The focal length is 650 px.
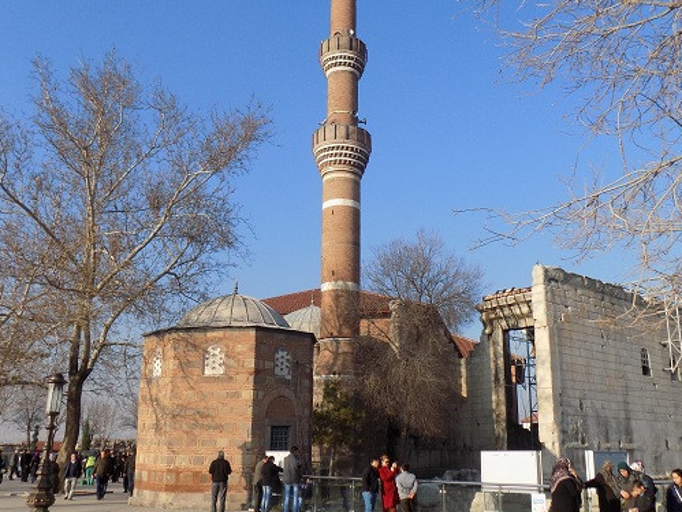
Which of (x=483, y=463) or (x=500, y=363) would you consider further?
(x=500, y=363)

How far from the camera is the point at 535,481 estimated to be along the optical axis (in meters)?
11.1

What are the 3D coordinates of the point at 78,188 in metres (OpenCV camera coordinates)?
(-7.25, -1.88, 18.37)

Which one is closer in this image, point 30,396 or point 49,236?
point 49,236

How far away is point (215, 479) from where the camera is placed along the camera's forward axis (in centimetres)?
1396

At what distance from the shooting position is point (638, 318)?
18.9ft

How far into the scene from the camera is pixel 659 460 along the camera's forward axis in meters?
23.4

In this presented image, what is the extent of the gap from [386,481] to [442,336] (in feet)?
67.5

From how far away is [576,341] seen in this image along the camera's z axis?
21.5 meters

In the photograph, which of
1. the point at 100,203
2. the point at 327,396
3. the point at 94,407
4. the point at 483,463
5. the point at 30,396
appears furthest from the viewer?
the point at 94,407

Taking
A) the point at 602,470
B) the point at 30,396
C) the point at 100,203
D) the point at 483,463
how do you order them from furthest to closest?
the point at 30,396 > the point at 100,203 > the point at 483,463 > the point at 602,470

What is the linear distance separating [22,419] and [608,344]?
168 ft

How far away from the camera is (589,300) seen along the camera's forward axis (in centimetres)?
2278

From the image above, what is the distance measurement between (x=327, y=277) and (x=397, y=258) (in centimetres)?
427

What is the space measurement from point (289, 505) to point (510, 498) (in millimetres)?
4883

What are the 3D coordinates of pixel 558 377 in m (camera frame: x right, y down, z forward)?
(6.90, 3.83, 20.40)

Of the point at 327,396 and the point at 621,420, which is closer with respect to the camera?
the point at 621,420

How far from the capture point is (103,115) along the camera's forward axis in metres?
18.3

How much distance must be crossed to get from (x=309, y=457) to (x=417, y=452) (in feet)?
51.4

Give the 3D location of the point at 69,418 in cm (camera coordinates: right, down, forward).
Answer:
(-762, 455, 1867)

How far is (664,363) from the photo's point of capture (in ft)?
83.5

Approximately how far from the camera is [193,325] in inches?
677

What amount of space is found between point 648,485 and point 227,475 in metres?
8.63
